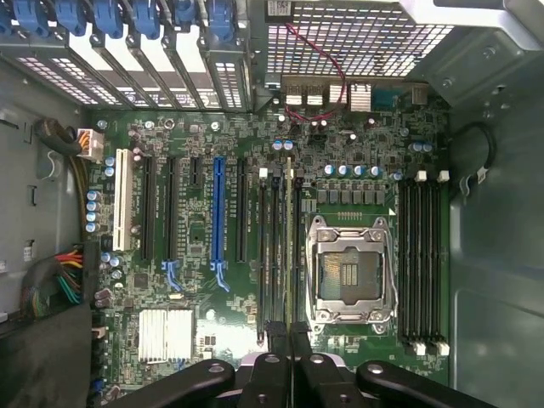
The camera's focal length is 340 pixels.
pixel (456, 108) distance to camera (centimetres) = 26
d(pixel (456, 108), pixel (263, 282)) (centimetres) = 21
farther item, pixel (441, 393) vs pixel (337, 138) = pixel (337, 138)
pixel (263, 282) camera distance (centimetres) = 29
camera-to-pixel (484, 109) distance (centimetres) = 25
Euclidean pixel (337, 138)–pixel (484, 109) (centimetres) = 11
